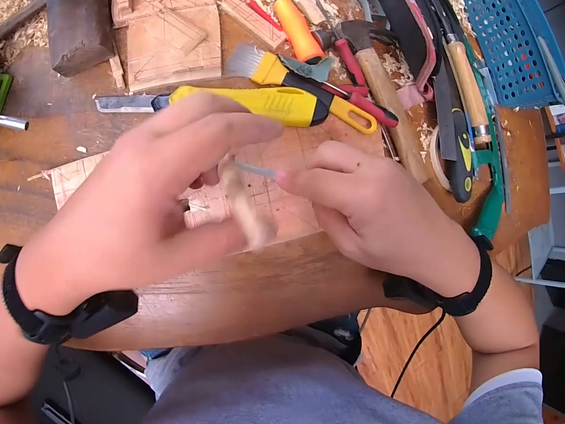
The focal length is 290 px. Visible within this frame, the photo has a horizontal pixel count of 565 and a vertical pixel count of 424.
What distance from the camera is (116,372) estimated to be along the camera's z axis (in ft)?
1.664

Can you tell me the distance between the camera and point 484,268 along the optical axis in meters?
0.202

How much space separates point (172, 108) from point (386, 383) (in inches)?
58.85

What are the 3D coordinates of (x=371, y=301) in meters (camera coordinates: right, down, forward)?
(0.099, 0.097, 0.292)

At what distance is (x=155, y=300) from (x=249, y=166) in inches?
6.05

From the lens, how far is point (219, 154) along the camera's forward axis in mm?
127

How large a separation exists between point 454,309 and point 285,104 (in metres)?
0.229

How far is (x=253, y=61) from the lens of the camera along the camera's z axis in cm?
24.2

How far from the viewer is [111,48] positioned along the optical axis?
0.662ft

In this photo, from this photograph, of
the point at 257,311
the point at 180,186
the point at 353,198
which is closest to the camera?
the point at 180,186

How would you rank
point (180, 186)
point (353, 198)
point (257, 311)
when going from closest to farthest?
point (180, 186) < point (353, 198) < point (257, 311)

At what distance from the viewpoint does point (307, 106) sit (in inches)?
9.35

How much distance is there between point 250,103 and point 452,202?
0.266 meters

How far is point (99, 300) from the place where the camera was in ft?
0.531

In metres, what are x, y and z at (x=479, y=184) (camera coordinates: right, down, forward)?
(0.274, -0.032, 0.325)

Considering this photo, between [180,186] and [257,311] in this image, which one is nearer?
[180,186]

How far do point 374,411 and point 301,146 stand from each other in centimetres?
26.5

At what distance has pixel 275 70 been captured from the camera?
244 mm

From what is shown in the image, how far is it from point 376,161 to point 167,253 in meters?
0.138

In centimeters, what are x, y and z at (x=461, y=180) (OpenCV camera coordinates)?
(20.7, -3.2, 27.9)

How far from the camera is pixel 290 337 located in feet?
1.312
